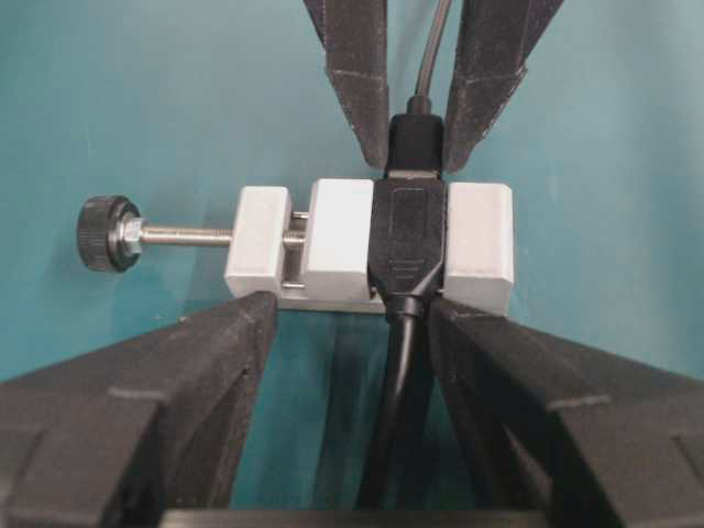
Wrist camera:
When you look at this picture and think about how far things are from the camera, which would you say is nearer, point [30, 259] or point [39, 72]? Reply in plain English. Point [30, 259] is the nearer one.
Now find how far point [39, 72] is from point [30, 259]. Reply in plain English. About 6.3cm apart.
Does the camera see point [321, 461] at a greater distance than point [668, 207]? No.
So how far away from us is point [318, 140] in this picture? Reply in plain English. 18.0cm.
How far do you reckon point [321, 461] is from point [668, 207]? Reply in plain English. It's about 9.9cm.
